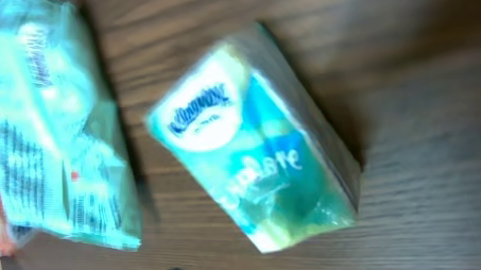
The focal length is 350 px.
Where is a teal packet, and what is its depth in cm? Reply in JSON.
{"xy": [238, 121], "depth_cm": 10.8}
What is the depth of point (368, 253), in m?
0.157
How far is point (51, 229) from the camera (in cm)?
17.9
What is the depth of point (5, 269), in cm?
35.4
